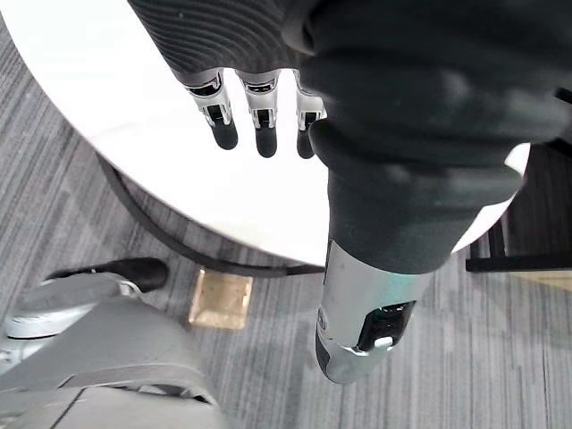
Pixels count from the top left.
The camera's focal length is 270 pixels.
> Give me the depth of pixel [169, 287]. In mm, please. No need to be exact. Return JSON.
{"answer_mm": 589}
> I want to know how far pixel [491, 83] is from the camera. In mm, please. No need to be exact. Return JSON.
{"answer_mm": 48}
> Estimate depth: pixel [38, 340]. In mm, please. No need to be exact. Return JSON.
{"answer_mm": 235}
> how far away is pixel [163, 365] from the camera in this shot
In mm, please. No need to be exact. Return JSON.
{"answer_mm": 178}
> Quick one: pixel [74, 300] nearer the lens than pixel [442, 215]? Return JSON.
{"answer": false}
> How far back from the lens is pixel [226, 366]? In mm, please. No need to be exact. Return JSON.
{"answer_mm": 604}
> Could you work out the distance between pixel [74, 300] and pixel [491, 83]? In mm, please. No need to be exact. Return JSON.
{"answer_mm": 392}
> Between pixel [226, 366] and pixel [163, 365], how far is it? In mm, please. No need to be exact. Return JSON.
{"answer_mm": 487}
